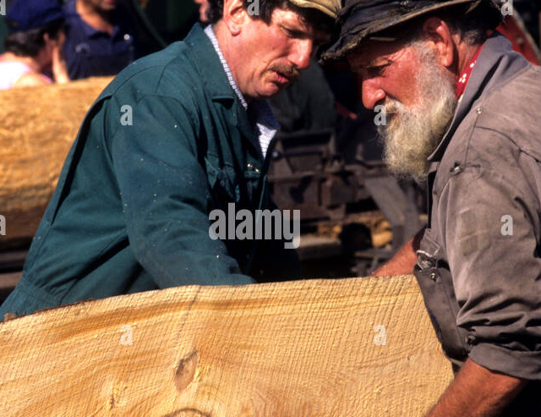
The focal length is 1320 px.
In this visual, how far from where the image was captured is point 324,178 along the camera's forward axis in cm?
686

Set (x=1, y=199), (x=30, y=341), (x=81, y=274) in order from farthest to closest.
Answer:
(x=1, y=199)
(x=81, y=274)
(x=30, y=341)

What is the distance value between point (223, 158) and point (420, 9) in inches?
31.3

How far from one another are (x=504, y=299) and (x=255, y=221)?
3.60ft

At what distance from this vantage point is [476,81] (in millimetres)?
2384

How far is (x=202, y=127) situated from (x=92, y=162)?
269mm

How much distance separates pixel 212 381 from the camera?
2.49 meters

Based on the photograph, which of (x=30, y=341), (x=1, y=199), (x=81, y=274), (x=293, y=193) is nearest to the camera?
(x=30, y=341)

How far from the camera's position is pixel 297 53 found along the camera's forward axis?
3005mm

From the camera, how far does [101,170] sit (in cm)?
299

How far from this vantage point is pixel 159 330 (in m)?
2.42

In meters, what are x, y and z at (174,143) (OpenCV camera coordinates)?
(-0.20, -0.14, 2.82)

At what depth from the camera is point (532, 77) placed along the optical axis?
2385 mm

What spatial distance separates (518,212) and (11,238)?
4030 millimetres

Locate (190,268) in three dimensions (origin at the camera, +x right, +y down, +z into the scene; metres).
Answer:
(-0.16, 0.12, 2.67)

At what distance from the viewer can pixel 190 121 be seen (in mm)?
2902

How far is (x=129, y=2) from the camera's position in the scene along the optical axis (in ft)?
25.4

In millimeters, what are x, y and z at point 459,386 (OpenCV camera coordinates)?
(319, 300, 2222)

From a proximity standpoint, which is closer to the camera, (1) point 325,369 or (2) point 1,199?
(1) point 325,369

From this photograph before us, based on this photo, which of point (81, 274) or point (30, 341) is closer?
point (30, 341)

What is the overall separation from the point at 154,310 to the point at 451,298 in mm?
542

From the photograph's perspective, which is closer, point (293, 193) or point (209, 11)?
point (209, 11)

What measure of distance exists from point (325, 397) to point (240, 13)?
897 millimetres
